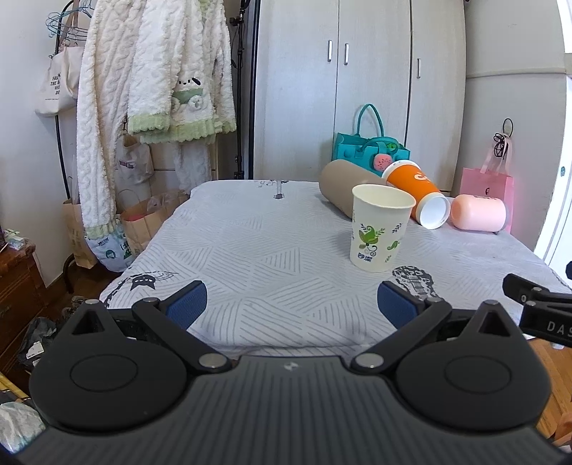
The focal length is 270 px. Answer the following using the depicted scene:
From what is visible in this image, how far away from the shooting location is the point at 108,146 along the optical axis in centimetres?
71.7

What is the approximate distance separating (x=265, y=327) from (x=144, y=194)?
1.295 meters

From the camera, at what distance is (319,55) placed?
36.57 inches

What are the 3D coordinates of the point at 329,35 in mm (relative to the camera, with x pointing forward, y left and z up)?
(891, -168, 757)

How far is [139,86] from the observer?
21.58 inches

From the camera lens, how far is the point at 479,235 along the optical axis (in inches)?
14.26

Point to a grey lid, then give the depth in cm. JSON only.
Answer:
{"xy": [506, 215], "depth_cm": 34.6}

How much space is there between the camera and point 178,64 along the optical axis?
594 millimetres

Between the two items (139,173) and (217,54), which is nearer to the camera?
(217,54)

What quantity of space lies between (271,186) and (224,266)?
0.265m

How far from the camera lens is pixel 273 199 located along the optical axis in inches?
17.46

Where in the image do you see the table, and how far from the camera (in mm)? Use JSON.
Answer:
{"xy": [250, 243], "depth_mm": 307}

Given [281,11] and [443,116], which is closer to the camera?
[281,11]

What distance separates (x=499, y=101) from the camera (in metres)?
0.799

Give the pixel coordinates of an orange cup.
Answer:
(416, 191)

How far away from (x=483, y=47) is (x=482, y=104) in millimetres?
306

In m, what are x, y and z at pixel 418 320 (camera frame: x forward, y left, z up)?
(0.075, -0.042, -0.033)

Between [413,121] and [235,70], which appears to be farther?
[235,70]

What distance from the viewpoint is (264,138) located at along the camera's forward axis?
1055mm

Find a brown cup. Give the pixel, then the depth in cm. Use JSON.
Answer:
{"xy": [343, 186], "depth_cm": 37.7}

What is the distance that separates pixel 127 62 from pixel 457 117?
1.448 metres

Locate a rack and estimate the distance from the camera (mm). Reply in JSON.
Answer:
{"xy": [240, 89], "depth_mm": 1175}
